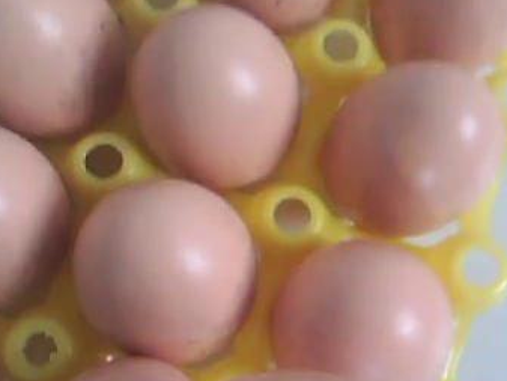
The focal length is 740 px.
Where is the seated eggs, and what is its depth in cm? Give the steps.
Position in the image: (166, 265)
Opposite edges: (75, 243), (253, 294)
Apparent span = √((253 − 75)² + (294 − 243)²) = 185 px
True span ≈ 4.2 cm
Distance = focal length × true span / apparent span = 740 × 4.2 / 185 = 16.8 cm
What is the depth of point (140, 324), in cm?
16.1
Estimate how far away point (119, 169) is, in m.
0.186
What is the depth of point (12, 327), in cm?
17.9
